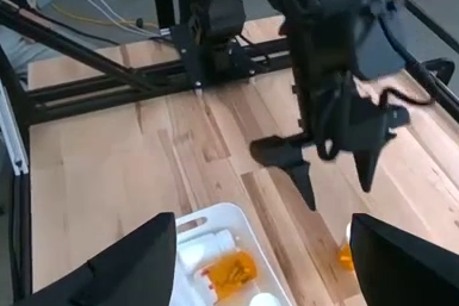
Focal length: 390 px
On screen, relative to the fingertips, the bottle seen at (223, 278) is lower.
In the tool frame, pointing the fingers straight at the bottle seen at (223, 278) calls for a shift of 2.1 centimetres to the left and 25.4 centimetres down.
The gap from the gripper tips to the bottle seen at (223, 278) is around 40.2 centimetres.
